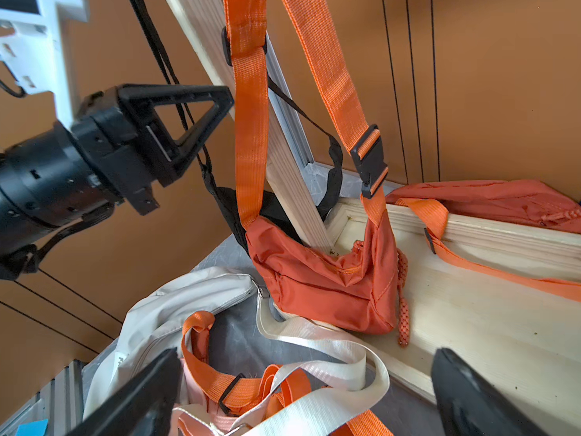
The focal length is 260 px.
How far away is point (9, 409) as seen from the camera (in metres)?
0.573

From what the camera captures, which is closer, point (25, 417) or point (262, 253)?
point (262, 253)

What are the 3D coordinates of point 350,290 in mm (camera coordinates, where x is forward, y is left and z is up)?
(392, -92, -101)

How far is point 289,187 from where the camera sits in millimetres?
368

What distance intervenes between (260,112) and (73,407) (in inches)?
24.61

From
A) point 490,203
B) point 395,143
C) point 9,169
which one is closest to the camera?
point 9,169

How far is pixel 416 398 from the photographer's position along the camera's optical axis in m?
0.316

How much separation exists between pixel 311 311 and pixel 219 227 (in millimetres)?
430

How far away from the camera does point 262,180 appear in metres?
0.354

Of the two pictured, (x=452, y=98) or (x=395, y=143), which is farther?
(x=395, y=143)

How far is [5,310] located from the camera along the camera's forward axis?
52.0cm

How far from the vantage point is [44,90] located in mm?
185

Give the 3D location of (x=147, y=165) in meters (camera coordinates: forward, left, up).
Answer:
(0.200, 0.104, 0.036)

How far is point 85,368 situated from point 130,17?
0.657m

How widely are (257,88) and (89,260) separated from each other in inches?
21.04

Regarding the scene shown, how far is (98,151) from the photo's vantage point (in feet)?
0.588

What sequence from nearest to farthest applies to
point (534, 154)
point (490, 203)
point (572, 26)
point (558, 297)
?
point (572, 26), point (558, 297), point (534, 154), point (490, 203)

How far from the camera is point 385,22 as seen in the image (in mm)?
400

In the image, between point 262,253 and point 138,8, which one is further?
point 262,253

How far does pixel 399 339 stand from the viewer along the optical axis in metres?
0.353

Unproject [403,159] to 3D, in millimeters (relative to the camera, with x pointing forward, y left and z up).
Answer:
(552, -246, 119)

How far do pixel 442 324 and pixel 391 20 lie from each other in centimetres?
42.4

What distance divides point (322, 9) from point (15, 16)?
0.611 ft
